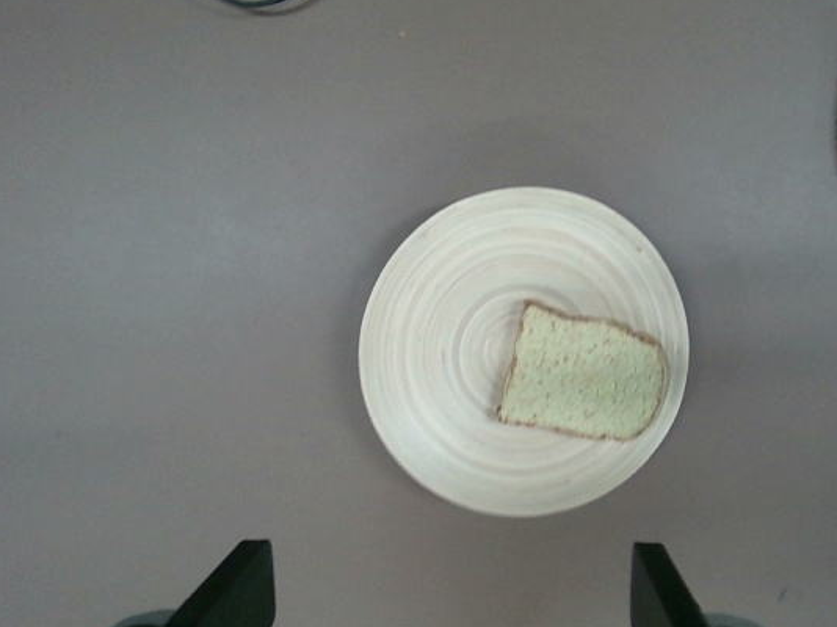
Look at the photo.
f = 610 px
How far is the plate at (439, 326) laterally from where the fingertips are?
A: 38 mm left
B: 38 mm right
A
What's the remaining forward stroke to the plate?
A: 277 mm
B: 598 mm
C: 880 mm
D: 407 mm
D
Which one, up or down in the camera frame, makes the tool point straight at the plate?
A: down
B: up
B
